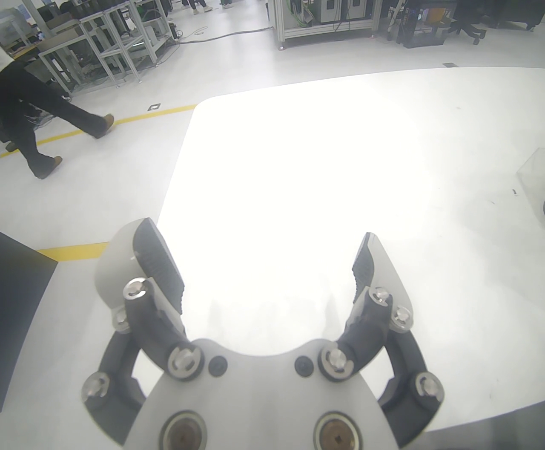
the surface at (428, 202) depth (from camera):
24.7 centimeters
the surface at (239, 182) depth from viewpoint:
31.2 centimeters
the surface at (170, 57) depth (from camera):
316.6 centimeters
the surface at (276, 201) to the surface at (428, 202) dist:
19.3 centimeters
